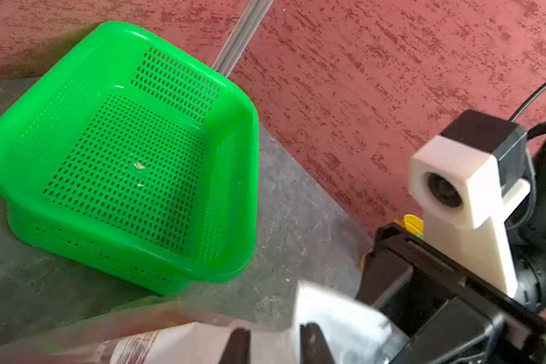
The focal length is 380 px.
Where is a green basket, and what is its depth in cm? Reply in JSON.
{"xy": [121, 152], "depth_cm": 51.9}
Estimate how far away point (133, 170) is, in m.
0.508
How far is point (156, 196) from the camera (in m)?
0.502
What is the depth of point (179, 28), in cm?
70.5
